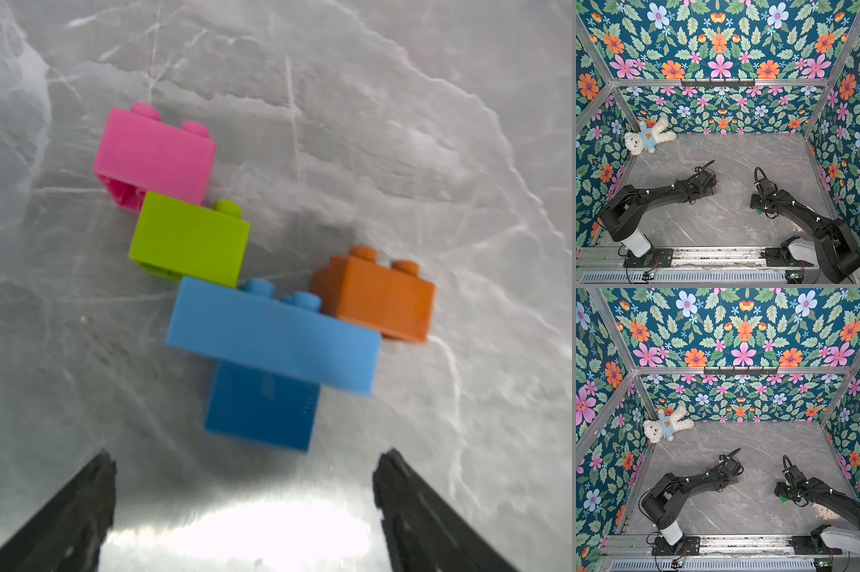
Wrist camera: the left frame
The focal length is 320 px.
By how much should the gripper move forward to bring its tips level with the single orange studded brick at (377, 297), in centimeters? About 2.7 centimeters along the axis.
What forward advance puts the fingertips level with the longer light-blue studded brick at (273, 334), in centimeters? 1.4 centimeters in the pointing direction.
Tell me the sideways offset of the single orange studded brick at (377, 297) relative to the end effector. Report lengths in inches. My estimate is 1.6 inches right.
